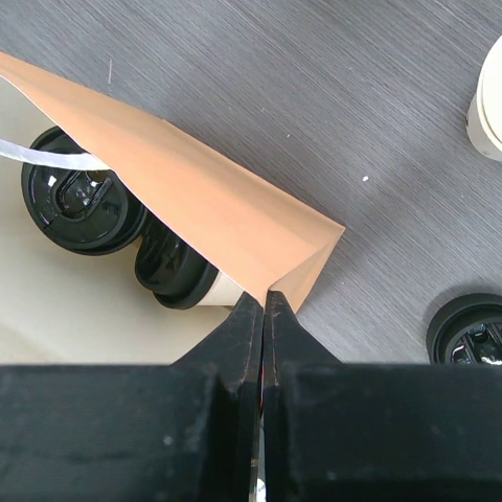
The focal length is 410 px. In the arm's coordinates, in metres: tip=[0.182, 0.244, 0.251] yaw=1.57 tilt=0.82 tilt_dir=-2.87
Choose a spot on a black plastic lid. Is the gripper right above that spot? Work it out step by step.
Black plastic lid: at (477, 328)
Going straight down, the gripper lands at: (338, 247)
Error right in the image ≈ 0.113 m
Error up in the image ≈ -0.056 m
Image right, in the arm's axes = (cos(yaw), sin(yaw)) = (cos(1.57), sin(1.57)) = (0.001, 1.000)
Image up, in the arm's axes = (-sin(yaw), cos(yaw)) = (-1.000, 0.001)
Move = error right × image right + error up × image up = 0.113 × (0.001, 1.000) + (-0.056) × (-1.000, 0.001) = (0.056, 0.113) m
Goal = tip + move = (0.182, 0.244) + (0.056, 0.113) = (0.238, 0.357) m
Distance to move = √(0.056² + 0.113²) = 0.126 m
Lined up (within 0.02 m)? 0.126 ≥ 0.02, so no
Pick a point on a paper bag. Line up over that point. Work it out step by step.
Paper bag: at (22, 300)
Going straight down, the gripper lands at: (338, 247)
Error right in the image ≈ -0.157 m
Error up in the image ≈ -0.020 m
Image right, in the arm's axes = (cos(yaw), sin(yaw)) = (cos(1.57), sin(1.57)) = (0.001, 1.000)
Image up, in the arm's axes = (-sin(yaw), cos(yaw)) = (-1.000, 0.001)
Move = error right × image right + error up × image up = -0.157 × (0.001, 1.000) + (-0.020) × (-1.000, 0.001) = (0.020, -0.157) m
Goal = tip + move = (0.182, 0.244) + (0.020, -0.157) = (0.202, 0.087) m
Distance to move = √(0.020² + (-0.157)²) = 0.158 m
Lined up before the move (within 0.02 m)? 0.158 ≥ 0.02, so no
